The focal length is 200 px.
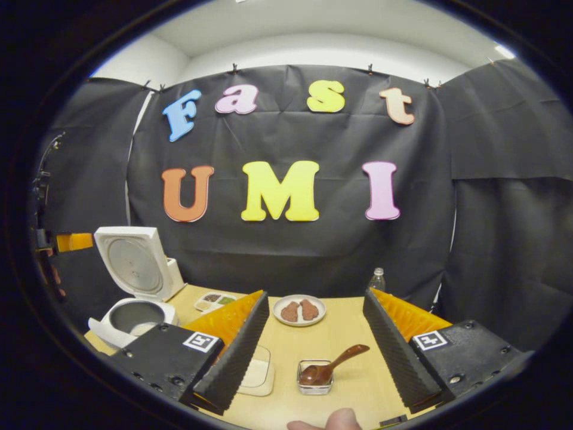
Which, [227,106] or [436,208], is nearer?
[436,208]

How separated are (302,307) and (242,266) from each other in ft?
1.192

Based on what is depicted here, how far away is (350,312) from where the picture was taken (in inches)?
23.94

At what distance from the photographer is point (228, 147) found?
869 millimetres

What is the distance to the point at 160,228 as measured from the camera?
0.843 m

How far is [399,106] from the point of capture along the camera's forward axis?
2.580 ft

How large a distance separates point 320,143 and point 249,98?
499mm

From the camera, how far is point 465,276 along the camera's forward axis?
1.903 feet

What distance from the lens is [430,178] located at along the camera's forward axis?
76.1cm

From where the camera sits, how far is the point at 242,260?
0.869m

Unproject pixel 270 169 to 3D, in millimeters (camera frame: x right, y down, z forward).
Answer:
(-80, -237, 871)

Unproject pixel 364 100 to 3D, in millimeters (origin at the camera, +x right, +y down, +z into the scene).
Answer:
(401, -733, 822)

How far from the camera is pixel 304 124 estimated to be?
33.69 inches

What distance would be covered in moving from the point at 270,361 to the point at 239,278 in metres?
0.531

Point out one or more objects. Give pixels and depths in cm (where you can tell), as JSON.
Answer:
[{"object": "worktop", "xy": [335, 340], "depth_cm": 46.1}, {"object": "chopstick holder", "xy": [316, 390]}]

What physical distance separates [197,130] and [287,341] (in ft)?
3.634
